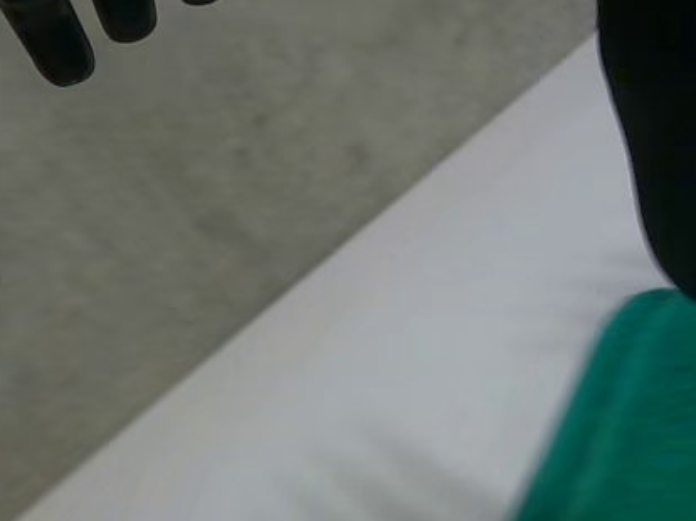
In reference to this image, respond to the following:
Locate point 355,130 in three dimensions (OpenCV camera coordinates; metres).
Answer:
(0.008, -0.150, 0.755)

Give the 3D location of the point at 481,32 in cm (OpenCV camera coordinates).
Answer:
(16.8, -28.7, 82.2)

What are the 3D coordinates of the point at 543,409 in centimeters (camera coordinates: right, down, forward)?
(9.8, 7.4, 33.7)

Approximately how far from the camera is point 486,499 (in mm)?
309

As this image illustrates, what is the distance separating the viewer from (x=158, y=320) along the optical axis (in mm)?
671

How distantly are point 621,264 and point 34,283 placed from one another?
0.509 m

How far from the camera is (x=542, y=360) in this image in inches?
14.51

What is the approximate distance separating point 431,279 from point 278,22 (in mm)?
352

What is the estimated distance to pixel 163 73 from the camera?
2.147 ft

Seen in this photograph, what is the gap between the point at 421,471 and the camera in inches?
13.77

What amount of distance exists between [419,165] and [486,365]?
1.434 feet

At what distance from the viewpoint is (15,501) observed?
0.624 meters

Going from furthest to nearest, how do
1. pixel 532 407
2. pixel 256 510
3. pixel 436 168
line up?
pixel 436 168, pixel 256 510, pixel 532 407

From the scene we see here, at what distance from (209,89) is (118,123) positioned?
0.100 m

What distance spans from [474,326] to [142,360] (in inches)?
14.80

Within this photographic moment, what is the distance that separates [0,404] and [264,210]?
1.045ft

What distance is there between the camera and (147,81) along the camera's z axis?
64.8 cm

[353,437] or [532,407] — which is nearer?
[532,407]

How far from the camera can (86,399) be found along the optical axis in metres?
0.646

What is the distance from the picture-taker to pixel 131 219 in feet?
2.140

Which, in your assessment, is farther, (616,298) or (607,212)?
(607,212)

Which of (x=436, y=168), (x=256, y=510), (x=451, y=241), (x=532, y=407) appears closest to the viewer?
(x=532, y=407)

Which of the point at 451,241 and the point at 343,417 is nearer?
the point at 343,417
